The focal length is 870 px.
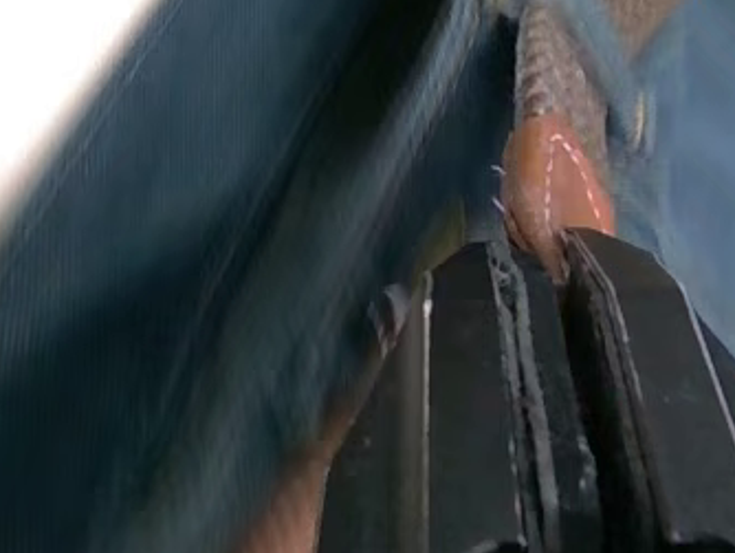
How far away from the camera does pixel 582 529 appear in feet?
0.198

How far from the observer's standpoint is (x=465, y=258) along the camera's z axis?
0.255 ft

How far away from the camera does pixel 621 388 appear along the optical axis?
0.065 meters

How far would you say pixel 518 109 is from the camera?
0.103m

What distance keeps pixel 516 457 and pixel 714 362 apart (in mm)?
18

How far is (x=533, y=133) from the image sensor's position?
0.098m

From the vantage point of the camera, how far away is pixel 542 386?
0.217 feet

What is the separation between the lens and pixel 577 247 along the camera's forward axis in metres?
0.080

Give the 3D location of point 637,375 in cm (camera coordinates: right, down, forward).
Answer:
(2.0, 0.7, 6.4)

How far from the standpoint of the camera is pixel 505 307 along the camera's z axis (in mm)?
73

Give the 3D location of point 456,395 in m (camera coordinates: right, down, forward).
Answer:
(0.007, 0.009, 0.064)

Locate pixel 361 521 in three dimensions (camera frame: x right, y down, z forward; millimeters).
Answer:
(0, 16, 59)

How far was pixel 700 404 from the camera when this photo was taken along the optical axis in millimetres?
63
